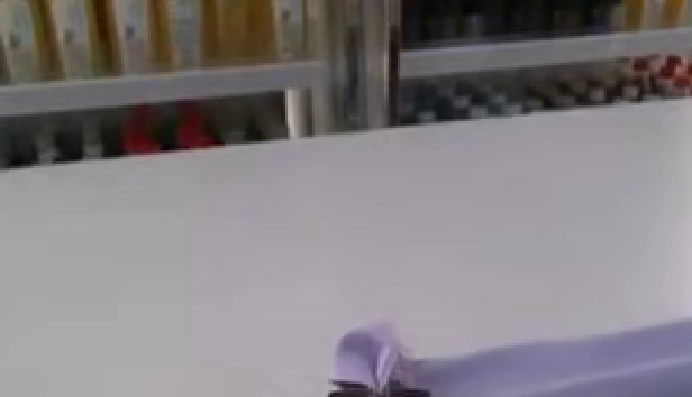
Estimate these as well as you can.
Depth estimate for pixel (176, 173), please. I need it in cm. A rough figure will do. ~50 cm
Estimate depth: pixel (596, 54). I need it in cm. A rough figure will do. ~122 cm
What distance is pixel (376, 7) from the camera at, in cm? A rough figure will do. ~97 cm
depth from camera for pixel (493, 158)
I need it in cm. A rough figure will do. ~53 cm
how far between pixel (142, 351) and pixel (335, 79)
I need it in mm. ~780 mm
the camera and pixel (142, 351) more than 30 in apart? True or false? false
